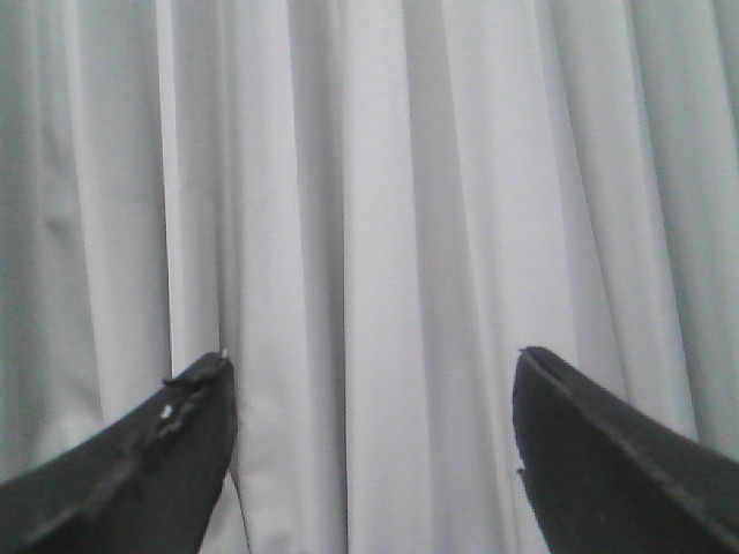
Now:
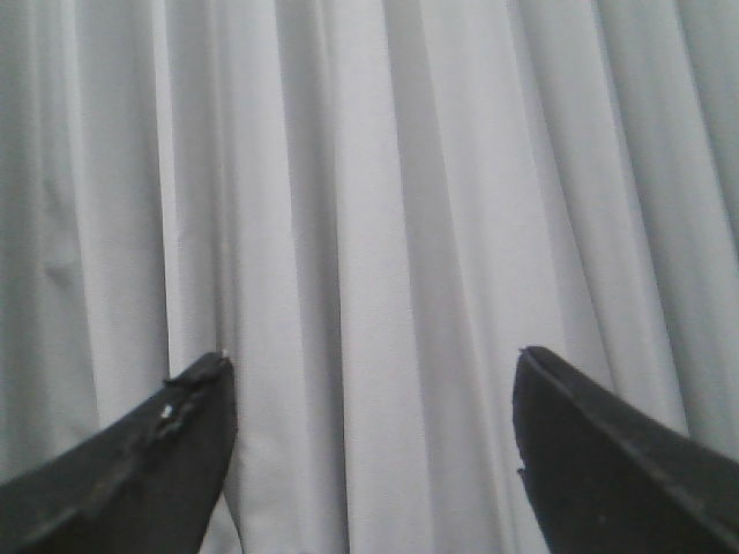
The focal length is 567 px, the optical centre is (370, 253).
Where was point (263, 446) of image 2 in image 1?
[264, 406]
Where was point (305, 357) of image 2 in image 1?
[308, 318]
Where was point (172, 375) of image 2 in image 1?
[172, 332]
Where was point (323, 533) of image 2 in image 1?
[322, 495]
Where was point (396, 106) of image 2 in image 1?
[410, 60]
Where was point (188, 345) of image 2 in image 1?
[189, 302]
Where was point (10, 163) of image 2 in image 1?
[8, 109]
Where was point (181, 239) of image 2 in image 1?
[183, 193]
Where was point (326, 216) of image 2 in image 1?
[333, 174]
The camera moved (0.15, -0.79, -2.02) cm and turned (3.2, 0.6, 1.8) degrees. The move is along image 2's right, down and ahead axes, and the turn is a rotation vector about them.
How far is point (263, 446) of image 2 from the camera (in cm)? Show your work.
Match in image 1: (264, 406)
Lens distortion: small
With the camera's turn undone = (264, 406) rotated by (-3.2, -0.6, -1.8) degrees = (261, 444)
Disparity in x = 261 − 263 = -2 px, too small to triangulate
Depth by eye ≈ 59.6 cm
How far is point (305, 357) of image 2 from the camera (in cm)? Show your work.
Match in image 1: (308, 318)
Lens distortion: small
With the camera's turn undone = (308, 318) rotated by (-3.2, -0.6, -1.8) degrees = (304, 352)
Disparity in y = 352 − 357 = -5 px, too small to triangulate
Depth by eye ≈ 58.7 cm
